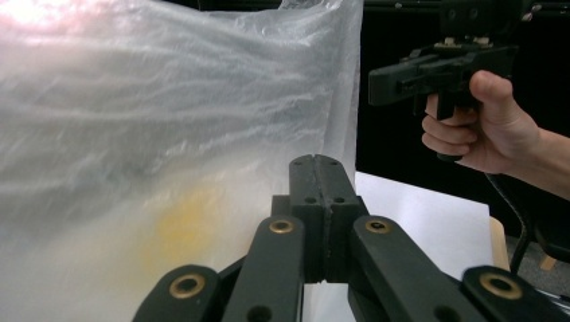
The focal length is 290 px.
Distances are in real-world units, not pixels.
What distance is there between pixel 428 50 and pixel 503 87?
0.237 ft

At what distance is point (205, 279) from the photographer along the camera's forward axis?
58 mm

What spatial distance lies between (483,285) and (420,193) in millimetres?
545

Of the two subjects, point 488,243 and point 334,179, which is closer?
point 334,179

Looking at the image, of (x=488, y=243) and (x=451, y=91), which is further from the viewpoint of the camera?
(x=488, y=243)

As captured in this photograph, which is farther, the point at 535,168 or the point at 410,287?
the point at 535,168

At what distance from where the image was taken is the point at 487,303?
0.169ft

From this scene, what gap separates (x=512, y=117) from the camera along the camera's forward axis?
0.810ft

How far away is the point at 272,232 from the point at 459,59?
0.244 metres

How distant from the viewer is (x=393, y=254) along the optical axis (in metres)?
0.062

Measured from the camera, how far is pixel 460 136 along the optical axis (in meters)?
0.277

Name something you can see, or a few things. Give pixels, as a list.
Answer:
- bag (167, 134)

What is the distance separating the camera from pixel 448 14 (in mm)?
253

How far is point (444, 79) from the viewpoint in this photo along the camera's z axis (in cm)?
22.6

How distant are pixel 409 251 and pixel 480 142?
0.287 metres

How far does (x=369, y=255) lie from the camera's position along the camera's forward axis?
0.205 ft

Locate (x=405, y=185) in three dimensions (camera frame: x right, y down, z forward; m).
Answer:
(0.241, 0.050, 0.576)

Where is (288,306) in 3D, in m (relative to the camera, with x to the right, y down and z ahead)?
(0.001, 0.025, 0.049)
